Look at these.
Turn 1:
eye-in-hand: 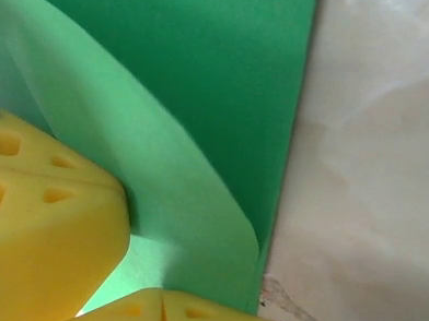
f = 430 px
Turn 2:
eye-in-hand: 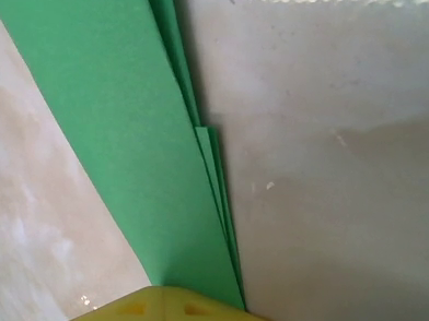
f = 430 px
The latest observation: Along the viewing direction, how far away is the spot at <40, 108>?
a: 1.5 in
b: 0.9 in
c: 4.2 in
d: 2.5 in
c

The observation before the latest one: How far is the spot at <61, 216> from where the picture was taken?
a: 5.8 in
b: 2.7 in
b

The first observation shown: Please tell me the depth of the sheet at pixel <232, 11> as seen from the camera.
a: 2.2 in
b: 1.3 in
a

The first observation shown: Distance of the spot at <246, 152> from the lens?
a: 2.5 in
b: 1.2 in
a

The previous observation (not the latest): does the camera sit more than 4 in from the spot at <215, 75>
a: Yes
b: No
b

